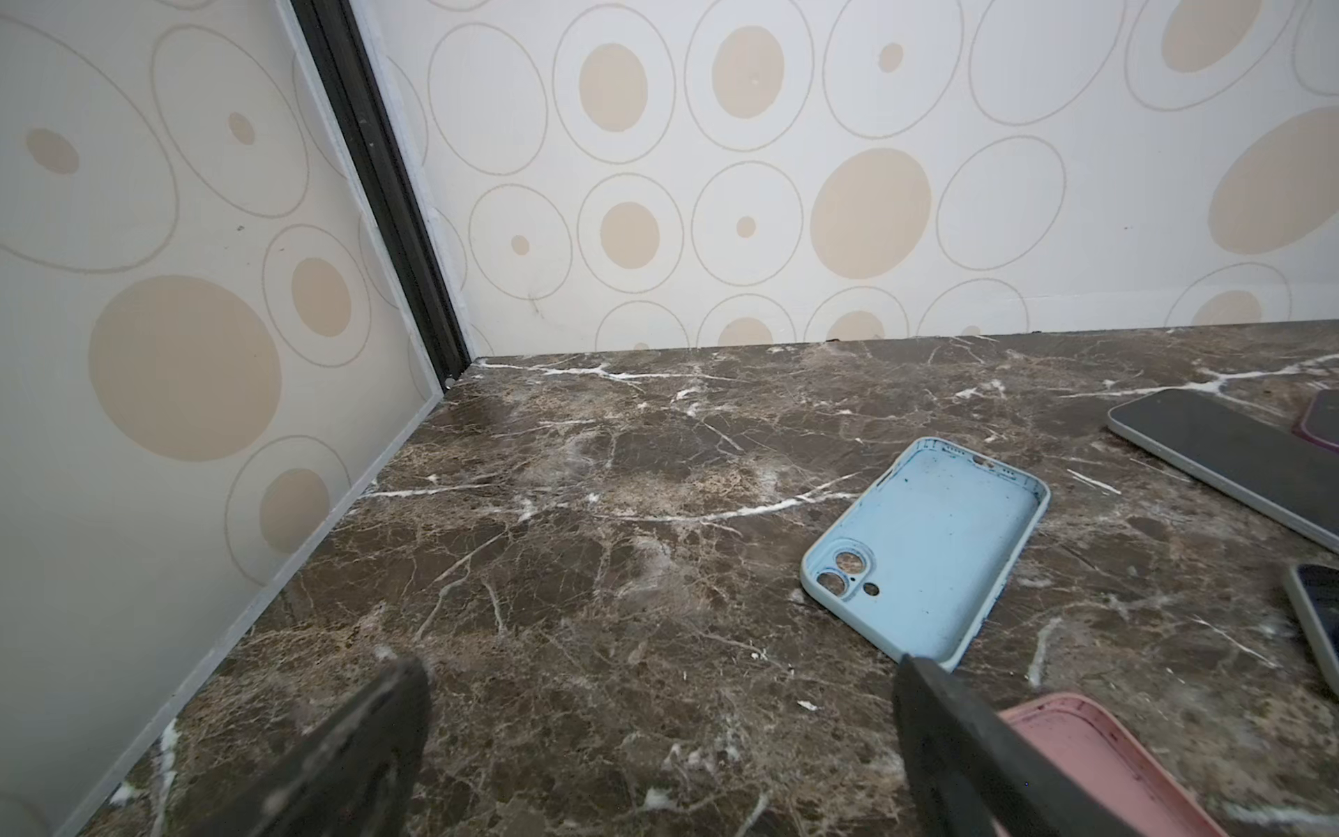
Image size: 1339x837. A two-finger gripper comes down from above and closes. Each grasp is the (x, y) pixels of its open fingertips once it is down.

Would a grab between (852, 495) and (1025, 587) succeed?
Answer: Yes

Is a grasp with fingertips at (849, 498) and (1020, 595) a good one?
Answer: Yes

